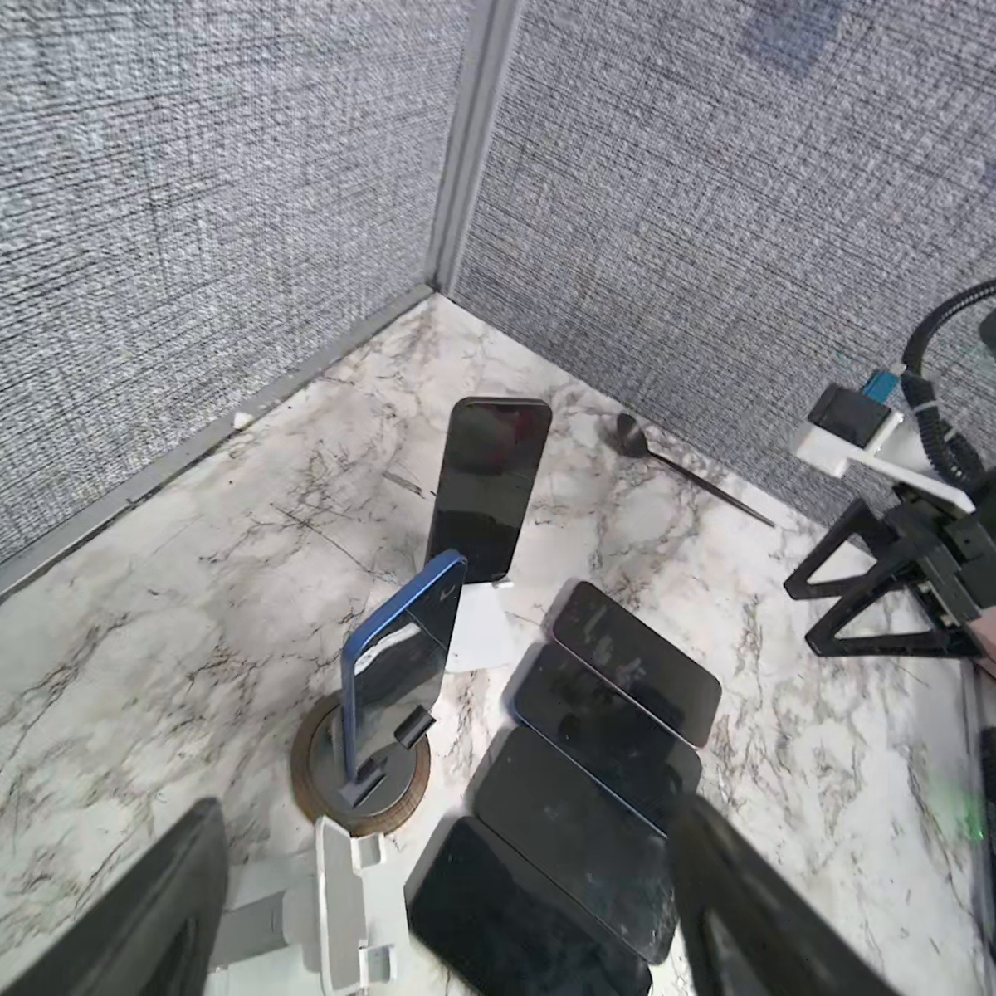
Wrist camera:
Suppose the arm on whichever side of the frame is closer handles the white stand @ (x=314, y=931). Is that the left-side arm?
yes
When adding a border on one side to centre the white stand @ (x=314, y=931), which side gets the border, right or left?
left
